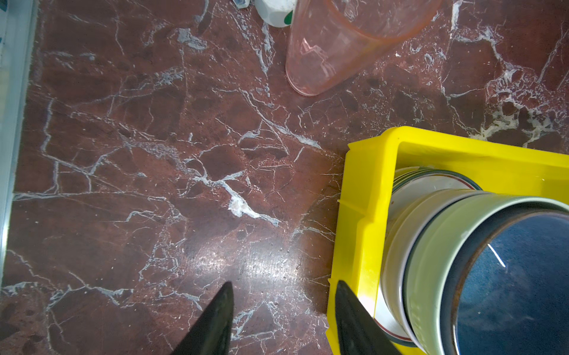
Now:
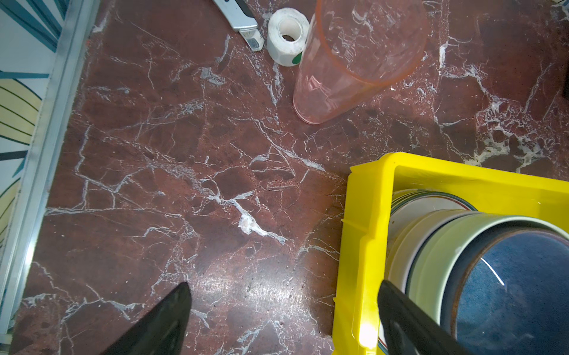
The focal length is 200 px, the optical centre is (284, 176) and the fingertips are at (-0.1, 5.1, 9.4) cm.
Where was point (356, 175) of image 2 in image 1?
[354, 153]
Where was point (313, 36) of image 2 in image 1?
out of view
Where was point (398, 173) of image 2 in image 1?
[401, 150]
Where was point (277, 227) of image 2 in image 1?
[270, 208]
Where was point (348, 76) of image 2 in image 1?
[350, 31]
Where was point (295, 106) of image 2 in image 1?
[288, 74]
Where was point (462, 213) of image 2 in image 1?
[469, 193]
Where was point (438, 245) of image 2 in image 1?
[442, 227]
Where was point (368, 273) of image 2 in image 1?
[365, 258]
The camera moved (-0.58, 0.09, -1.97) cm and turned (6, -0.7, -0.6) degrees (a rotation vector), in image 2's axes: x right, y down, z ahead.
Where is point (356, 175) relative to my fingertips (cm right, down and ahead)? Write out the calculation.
Same point in image 1: (354, 153)
Lens distortion: small
With the camera's turn undone = (354, 153) rotated by (-6, 0.7, 0.6) degrees = (356, 175)
Shift in x = 356 − 356 = 0 px, too small to triangulate
Estimated depth ≈ 24.7 cm
Right of the camera = (x − centre x) × depth / focal length = (356 − 284) × 24.7 / 200 = 8.9 cm
Down from the camera = (y − centre y) × depth / focal length = (175 − 176) × 24.7 / 200 = -0.1 cm
Offset = (right, down, depth) − fingertips = (8.9, -0.1, 24.7) − (-0.1, 5.1, 9.4) = (9.0, -5.2, 15.3) cm
If I closed now, would that point be between the fingertips? no
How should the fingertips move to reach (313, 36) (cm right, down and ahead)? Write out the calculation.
Same point in image 1: out of view, so can't triangulate
Estimated depth ≈ 14.1 cm
Right of the camera ≈ 2.1 cm
Down from the camera ≈ -9.3 cm
Offset = (right, down, depth) − fingertips = (2.1, -9.3, 14.1) − (-0.1, 5.1, 9.4) = (2.2, -14.4, 4.7) cm
If I closed now, would that point be between the fingertips? no
